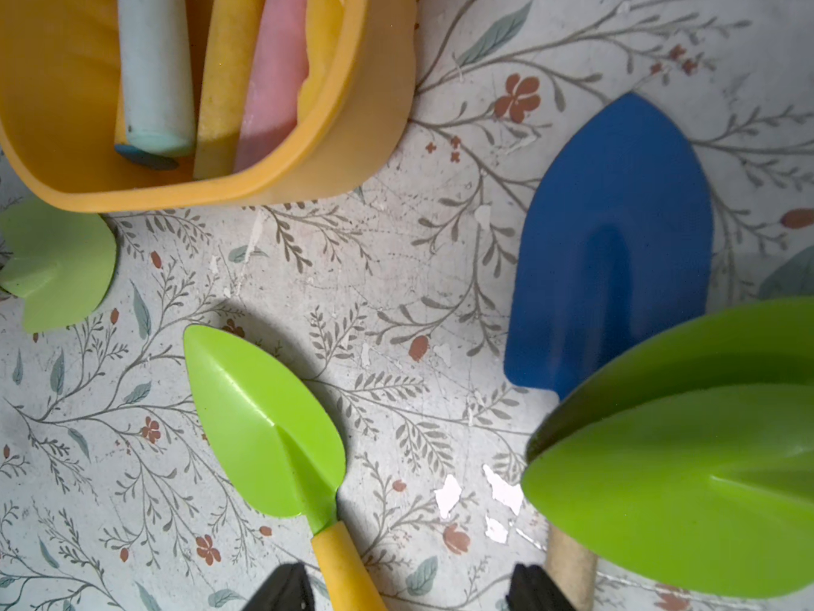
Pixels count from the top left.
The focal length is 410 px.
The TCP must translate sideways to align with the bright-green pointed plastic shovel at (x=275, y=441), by 0.071 m left.
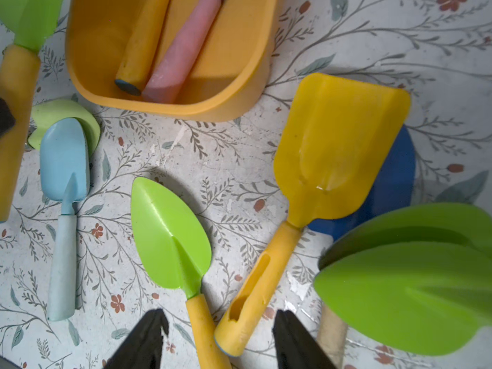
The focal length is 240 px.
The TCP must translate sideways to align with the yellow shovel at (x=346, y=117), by 0.084 m right.
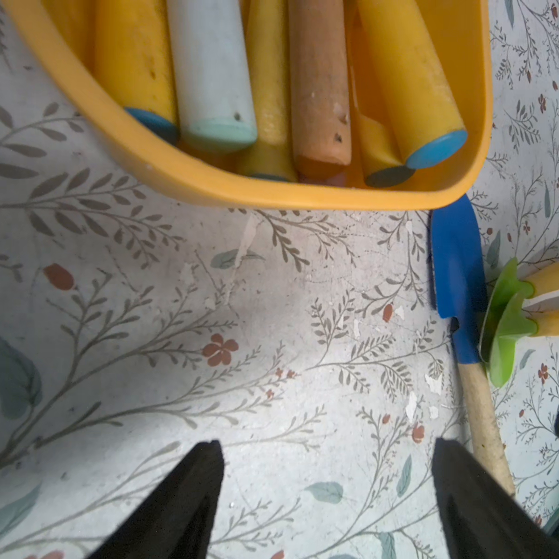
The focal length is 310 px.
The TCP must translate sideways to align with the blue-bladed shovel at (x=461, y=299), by 0.098 m right.
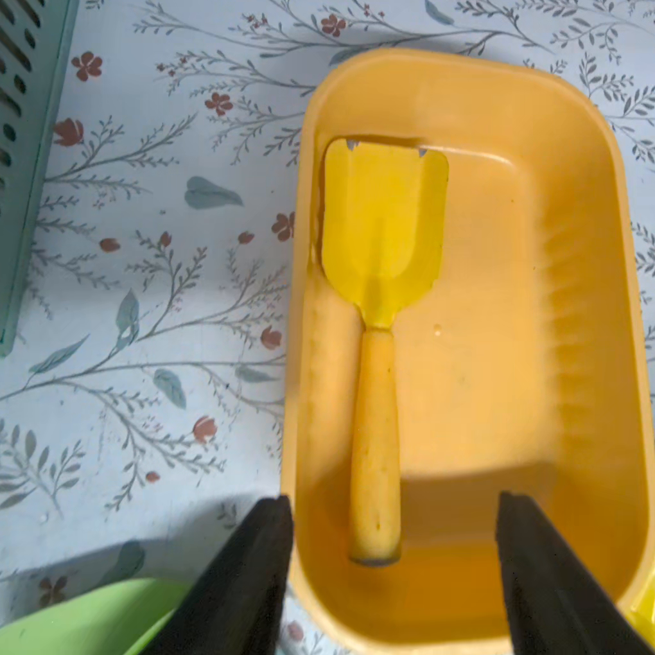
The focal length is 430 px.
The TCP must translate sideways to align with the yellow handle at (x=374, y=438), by 0.006 m left.
